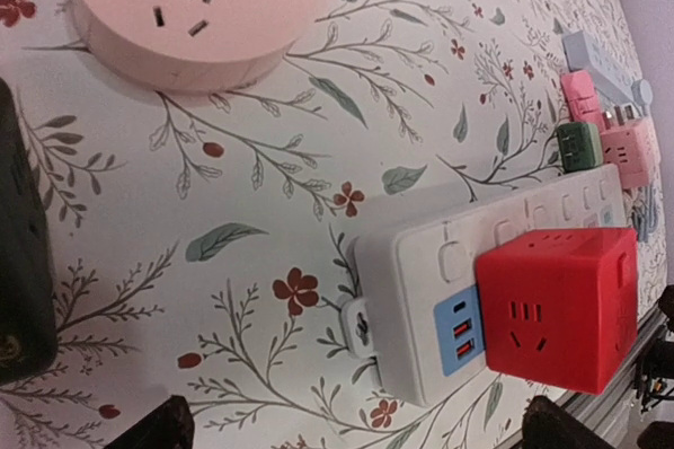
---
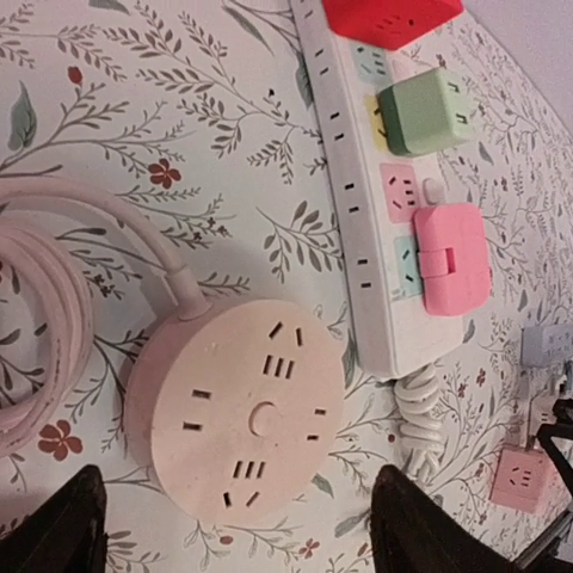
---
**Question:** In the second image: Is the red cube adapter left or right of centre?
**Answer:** right

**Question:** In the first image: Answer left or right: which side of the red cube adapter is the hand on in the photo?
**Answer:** left

